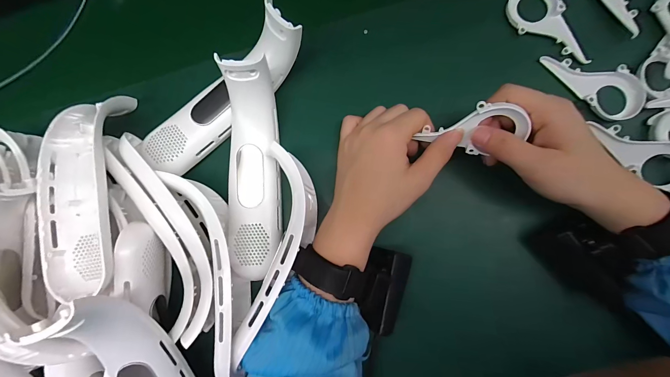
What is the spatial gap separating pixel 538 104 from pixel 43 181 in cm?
39.5

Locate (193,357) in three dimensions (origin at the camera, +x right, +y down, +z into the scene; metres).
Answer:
(-0.127, 0.151, 0.259)

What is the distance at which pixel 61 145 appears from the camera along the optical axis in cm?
25.5

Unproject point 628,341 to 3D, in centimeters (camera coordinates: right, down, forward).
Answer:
(25.5, 13.3, 25.2)

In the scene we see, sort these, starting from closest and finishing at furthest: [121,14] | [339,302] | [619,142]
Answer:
[339,302]
[619,142]
[121,14]

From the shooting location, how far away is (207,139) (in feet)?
0.949

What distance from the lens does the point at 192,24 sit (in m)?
0.390

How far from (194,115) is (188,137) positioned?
0.077 feet

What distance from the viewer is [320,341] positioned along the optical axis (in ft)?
0.689

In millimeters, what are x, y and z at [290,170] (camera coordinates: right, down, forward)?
(-39, -15, 250)

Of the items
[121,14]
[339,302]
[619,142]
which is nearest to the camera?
[339,302]

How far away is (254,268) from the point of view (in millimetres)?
266

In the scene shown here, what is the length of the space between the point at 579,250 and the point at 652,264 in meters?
0.044

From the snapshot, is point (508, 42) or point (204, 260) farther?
point (508, 42)

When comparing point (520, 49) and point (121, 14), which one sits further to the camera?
point (121, 14)

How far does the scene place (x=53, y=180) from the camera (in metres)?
0.247

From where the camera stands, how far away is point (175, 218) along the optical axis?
10.02 inches

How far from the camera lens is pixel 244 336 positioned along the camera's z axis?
0.784 feet

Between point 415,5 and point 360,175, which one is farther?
point 415,5

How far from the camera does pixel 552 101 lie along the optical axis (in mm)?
207

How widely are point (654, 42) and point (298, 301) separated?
38.8 cm

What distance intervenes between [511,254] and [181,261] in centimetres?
30.9

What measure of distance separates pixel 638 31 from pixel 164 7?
0.515m
